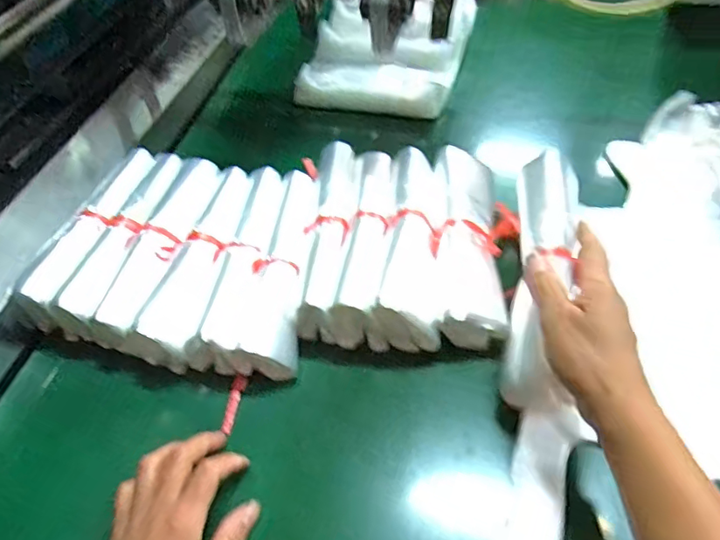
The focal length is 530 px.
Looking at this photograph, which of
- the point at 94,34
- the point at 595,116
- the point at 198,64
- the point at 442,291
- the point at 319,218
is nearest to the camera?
the point at 442,291

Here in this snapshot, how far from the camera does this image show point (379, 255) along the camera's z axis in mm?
452

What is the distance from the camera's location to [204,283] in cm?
45.3

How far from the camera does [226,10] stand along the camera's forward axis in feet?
1.479

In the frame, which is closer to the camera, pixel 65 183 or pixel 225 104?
pixel 65 183

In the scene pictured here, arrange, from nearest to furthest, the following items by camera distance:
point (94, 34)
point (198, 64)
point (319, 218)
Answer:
point (319, 218) < point (94, 34) < point (198, 64)

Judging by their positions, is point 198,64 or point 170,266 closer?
point 170,266

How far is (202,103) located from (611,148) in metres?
0.497

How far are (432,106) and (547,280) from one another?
14.39 inches

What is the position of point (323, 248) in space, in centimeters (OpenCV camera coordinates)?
(-3.3, -1.9, 47.2)

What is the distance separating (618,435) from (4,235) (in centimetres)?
48.6

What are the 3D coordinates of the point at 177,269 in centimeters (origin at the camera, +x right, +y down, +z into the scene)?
(-16.1, 0.0, 46.3)

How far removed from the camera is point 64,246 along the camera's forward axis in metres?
0.476

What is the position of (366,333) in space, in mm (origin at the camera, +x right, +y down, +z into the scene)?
(5, 54, 451)

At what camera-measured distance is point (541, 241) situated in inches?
16.66

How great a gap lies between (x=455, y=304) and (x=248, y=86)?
0.492 m

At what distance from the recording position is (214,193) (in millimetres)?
521

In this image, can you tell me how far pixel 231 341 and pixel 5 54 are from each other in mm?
309

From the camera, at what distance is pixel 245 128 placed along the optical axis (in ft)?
2.445

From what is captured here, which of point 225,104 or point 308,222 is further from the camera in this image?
point 225,104

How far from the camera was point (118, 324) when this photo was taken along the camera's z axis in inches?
16.94

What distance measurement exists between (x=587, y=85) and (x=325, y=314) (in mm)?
552

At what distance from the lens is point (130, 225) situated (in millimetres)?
497
